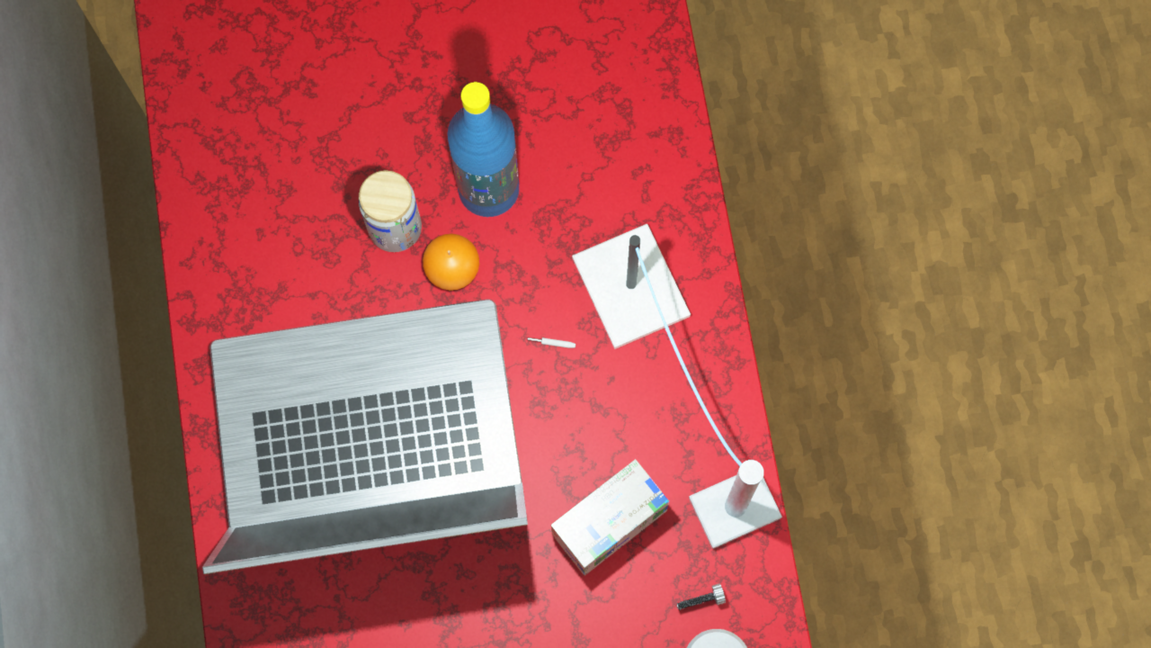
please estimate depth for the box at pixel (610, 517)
Close to 2.15 m.

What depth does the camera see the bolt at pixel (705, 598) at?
The bolt at pixel (705, 598) sits about 2.18 m away.

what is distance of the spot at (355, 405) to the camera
2.25 m.

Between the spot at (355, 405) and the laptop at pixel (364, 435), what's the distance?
approx 0.04 m

